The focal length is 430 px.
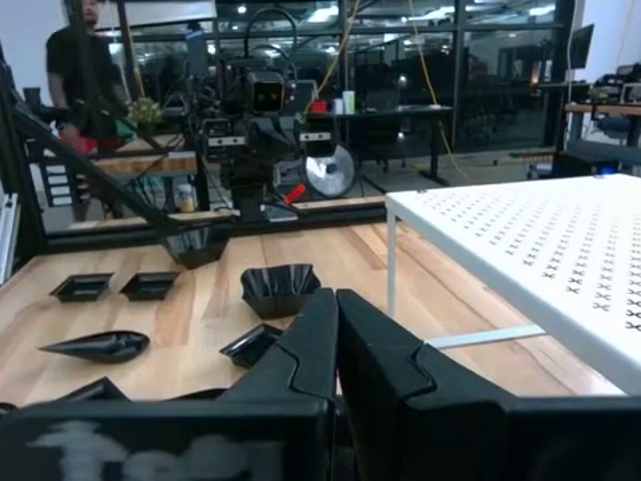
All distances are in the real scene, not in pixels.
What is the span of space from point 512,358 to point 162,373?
12.74 inches

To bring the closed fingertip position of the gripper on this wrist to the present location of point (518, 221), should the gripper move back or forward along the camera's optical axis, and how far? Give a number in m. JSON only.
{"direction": "forward", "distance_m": 0.185}

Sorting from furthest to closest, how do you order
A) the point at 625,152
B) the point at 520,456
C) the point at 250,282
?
the point at 625,152, the point at 250,282, the point at 520,456

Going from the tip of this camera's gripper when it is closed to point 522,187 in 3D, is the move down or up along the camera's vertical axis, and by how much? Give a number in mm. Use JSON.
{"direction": "up", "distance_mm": 63}

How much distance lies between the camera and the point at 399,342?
0.076 m

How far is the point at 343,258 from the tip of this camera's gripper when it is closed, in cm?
53.9

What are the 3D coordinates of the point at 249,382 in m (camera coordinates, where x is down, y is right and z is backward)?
(0.020, -0.010, -0.063)

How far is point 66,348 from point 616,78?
13.865 feet

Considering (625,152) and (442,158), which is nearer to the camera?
(625,152)

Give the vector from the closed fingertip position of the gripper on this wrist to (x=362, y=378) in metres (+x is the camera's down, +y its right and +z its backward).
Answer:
(0.008, 0.002, 0.029)

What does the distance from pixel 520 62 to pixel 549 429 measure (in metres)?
5.327

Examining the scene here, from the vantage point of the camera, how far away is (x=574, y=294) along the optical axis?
0.194m

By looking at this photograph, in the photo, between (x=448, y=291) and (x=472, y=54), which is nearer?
(x=448, y=291)

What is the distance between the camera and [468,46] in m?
4.527

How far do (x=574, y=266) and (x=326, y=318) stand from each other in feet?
0.613

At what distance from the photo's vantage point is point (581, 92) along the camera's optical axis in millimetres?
3681

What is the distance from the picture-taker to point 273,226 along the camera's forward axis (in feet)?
2.508

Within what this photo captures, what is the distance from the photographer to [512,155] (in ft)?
15.831

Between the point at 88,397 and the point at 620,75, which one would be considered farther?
the point at 620,75

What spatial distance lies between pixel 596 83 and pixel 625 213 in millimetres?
4035

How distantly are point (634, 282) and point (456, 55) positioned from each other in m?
4.919

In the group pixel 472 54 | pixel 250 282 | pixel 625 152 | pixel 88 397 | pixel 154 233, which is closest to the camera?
pixel 88 397

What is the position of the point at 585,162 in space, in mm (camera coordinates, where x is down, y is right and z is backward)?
(-574, 1940, -3252)

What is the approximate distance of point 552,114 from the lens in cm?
472.0

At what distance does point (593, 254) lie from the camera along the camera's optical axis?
236mm

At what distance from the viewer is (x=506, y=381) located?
1.238 ft

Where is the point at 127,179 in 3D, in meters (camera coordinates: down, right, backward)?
(-0.232, -0.739, -1.630)
